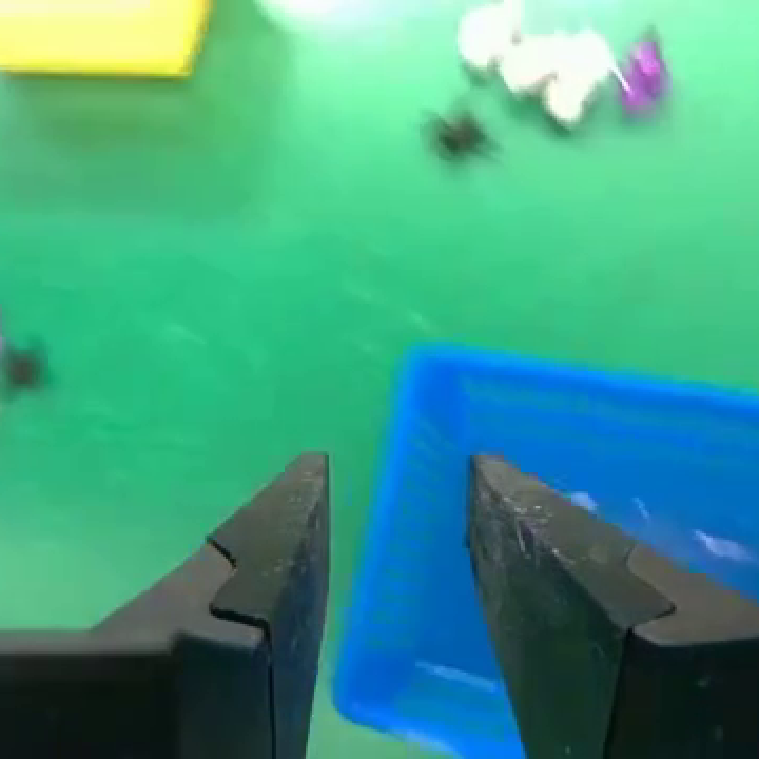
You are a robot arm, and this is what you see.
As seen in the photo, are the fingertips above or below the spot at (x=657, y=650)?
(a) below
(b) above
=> b
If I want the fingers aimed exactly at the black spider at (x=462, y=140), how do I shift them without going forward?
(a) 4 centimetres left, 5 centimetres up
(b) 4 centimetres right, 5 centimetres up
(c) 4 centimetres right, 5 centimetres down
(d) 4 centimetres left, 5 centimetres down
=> b
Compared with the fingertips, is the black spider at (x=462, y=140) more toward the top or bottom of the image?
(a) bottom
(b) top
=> b
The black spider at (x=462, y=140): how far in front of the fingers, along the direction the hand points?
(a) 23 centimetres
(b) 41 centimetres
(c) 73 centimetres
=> a
